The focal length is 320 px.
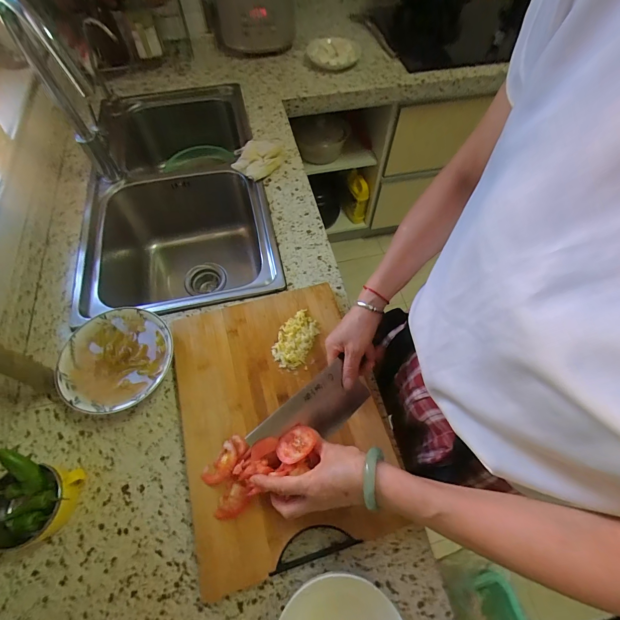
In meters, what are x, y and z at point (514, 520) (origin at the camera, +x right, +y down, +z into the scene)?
(0.184, 0.190, 0.289)

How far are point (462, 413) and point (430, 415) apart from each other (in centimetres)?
9.7

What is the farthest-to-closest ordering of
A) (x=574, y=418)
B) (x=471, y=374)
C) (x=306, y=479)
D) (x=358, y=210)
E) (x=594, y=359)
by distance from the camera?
(x=358, y=210), (x=306, y=479), (x=471, y=374), (x=574, y=418), (x=594, y=359)

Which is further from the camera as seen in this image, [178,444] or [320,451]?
[178,444]

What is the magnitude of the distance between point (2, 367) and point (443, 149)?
57.18 inches

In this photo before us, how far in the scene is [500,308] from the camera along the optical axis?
23.6cm

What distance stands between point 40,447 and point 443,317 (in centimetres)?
60.3

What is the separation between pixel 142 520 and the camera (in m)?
0.45

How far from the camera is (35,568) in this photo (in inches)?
16.51

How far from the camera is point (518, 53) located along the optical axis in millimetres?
261

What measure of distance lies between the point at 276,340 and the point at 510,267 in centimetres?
38.8

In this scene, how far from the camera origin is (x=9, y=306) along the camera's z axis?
0.55 metres

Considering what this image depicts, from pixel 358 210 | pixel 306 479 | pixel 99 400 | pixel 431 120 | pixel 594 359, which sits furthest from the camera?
pixel 358 210

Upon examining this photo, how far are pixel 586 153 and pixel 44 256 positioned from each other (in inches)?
33.73

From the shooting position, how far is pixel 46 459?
479 mm

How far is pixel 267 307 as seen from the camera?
22.58 inches

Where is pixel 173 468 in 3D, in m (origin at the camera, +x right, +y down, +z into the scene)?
(-0.203, 0.235, 0.475)

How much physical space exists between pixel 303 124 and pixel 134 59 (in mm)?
532

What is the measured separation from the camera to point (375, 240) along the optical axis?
65.89 inches

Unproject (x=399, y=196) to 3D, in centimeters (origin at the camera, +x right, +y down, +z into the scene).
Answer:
(39.8, -50.5, 142.2)

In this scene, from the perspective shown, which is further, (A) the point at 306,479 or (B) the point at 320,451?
(B) the point at 320,451

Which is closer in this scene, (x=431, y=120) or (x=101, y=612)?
(x=101, y=612)

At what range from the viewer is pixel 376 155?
4.284 ft
